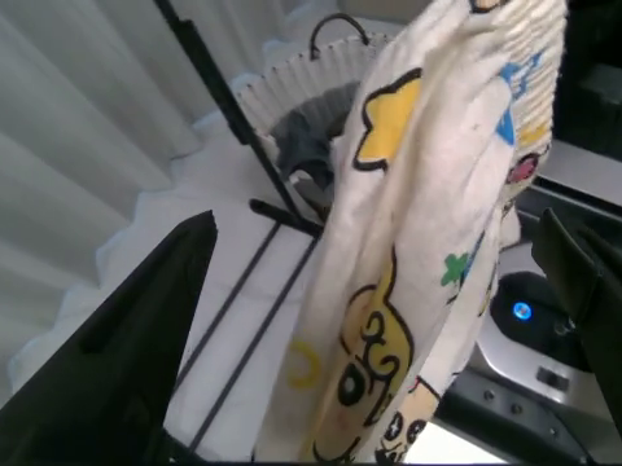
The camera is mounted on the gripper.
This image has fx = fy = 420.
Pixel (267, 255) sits 1.33 meters from the camera.
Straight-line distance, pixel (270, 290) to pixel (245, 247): 0.18 meters.
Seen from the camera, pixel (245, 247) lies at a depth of 1.37 meters.
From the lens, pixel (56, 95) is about 1.14 meters away.
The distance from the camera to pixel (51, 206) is 1.28 meters.
